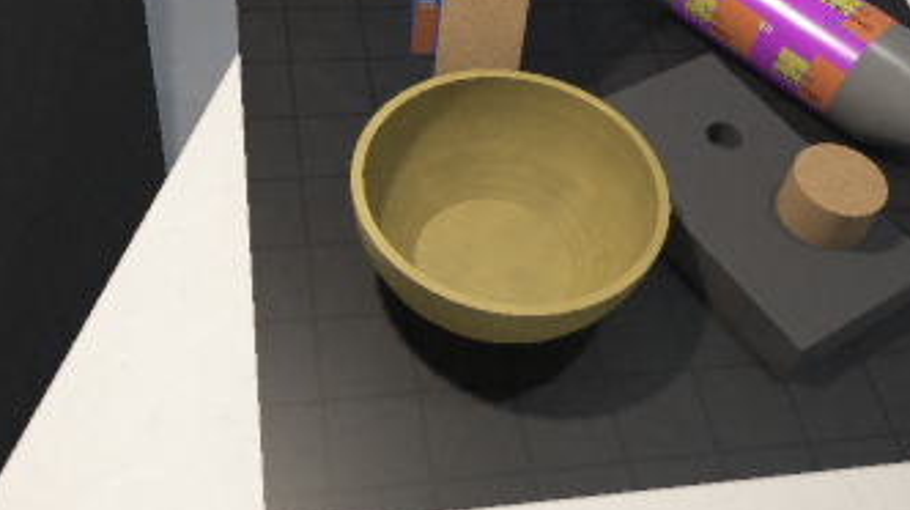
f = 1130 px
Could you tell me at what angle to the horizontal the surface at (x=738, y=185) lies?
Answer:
0 degrees.
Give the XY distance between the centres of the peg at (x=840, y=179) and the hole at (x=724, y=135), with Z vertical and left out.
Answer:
62 millimetres.
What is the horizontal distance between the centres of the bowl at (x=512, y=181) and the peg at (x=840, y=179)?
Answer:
160 millimetres.
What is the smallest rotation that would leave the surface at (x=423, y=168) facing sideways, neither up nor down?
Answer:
33 degrees.
